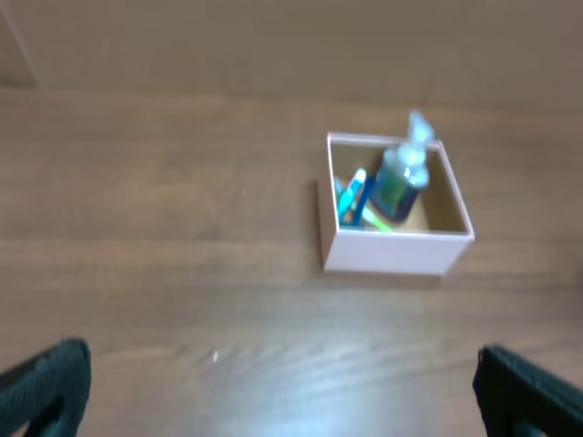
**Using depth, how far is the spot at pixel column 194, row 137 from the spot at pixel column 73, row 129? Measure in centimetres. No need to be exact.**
22 centimetres

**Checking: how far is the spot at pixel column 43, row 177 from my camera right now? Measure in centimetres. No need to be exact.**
62 centimetres

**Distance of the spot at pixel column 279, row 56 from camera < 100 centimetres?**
yes

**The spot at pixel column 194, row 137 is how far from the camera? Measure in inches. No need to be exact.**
28 inches

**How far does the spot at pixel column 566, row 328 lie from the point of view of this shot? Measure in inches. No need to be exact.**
22 inches

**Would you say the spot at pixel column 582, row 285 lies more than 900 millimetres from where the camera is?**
no

